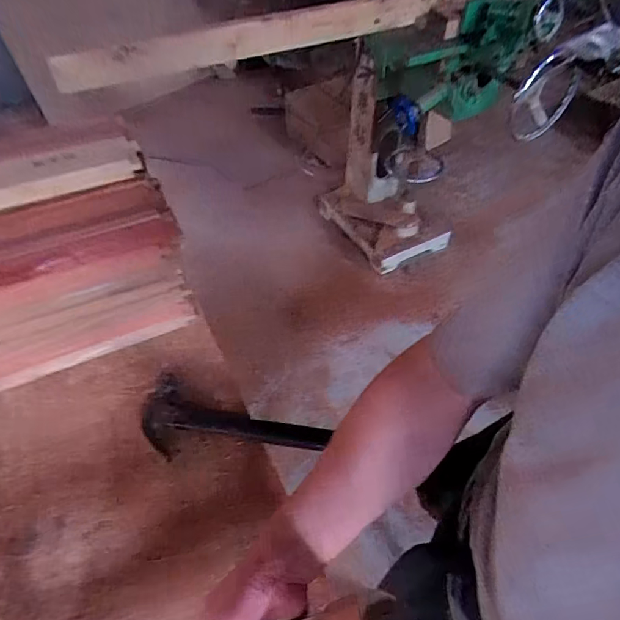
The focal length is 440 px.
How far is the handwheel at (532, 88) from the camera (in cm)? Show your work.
Edge pixels: (575, 59), (513, 136)
Real span: about 26.8 cm
Span in the image = sqrt((575 - 513)^2 + (136 - 59)^2) = 99 px
Distance = focal length * real span / span in the image = 440 * 26.8 / 99 = 119.1 cm
